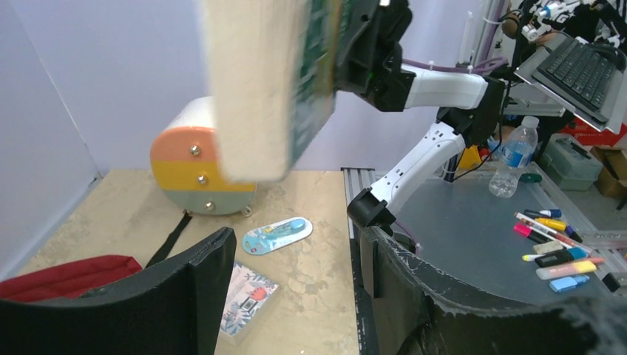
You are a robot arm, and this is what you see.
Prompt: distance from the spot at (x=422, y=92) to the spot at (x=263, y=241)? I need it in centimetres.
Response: 46.8cm

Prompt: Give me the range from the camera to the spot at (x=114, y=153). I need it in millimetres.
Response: 927mm

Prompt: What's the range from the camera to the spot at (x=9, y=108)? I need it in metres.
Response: 0.683m

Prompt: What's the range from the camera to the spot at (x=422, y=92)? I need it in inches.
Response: 18.5in

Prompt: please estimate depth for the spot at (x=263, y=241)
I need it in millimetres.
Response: 730mm

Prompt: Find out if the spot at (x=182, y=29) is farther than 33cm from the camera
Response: Yes

